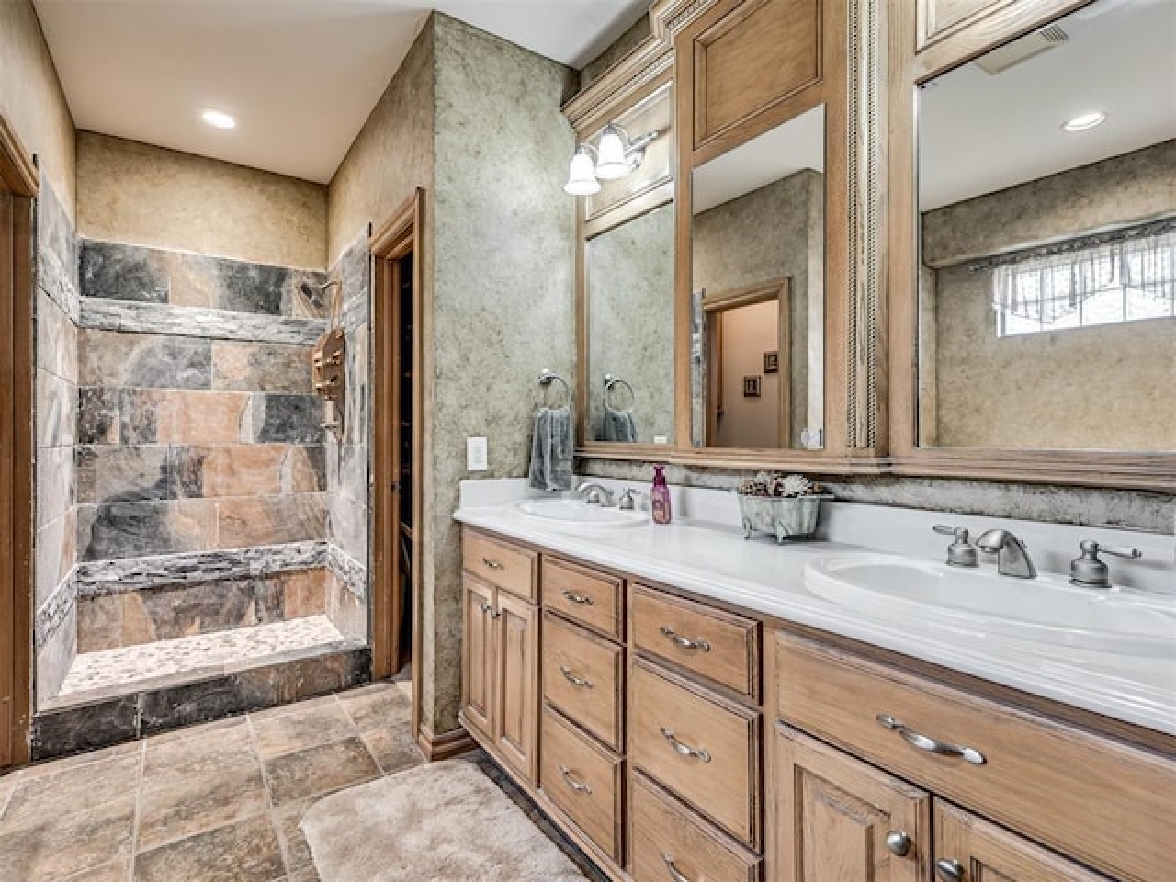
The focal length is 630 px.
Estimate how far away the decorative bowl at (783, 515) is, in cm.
156.6
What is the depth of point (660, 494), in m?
1.98
